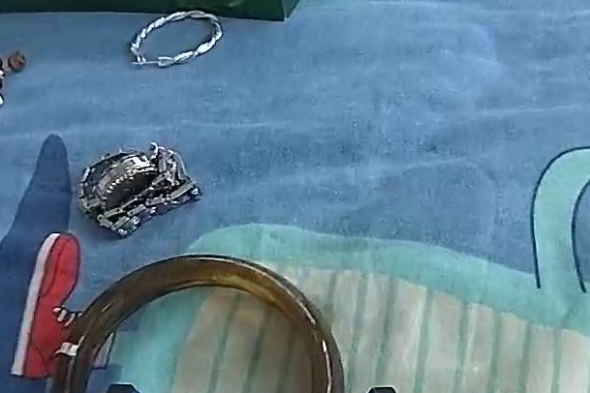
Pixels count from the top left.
Input: Keeping the camera still, which direction would the dark metal trinket at (127,189) have to move to be centred left-to-right in the image? Select left or right.
1) left 2) right
Output: 2
Input: Is the dark metal trinket at (127,189) too wide to fit between gripper fingers that open to 5cm?
1) No 2) Yes
Output: 1
